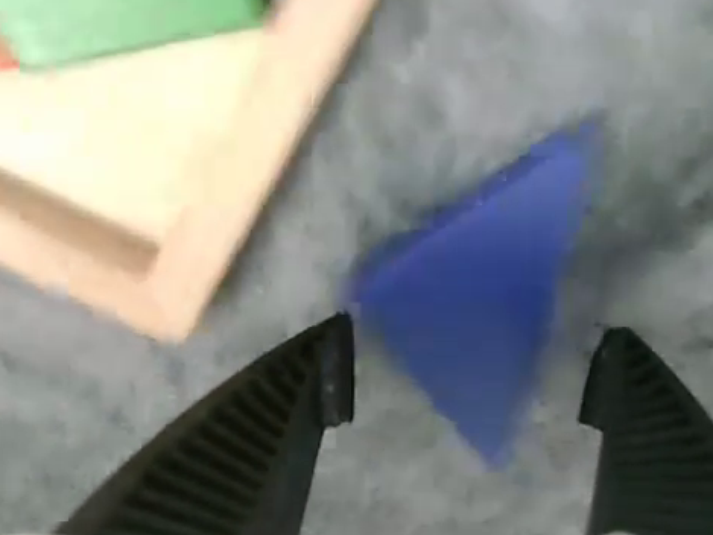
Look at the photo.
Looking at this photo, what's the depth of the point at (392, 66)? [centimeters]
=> Approximately 10.6 cm.
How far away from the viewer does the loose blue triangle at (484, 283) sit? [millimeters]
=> That's 113 mm.
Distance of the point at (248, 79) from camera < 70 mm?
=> no
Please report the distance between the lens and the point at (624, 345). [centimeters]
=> About 11.6 cm.
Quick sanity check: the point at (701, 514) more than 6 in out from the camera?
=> no
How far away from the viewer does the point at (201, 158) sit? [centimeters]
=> The point at (201, 158) sits about 11.0 cm away.
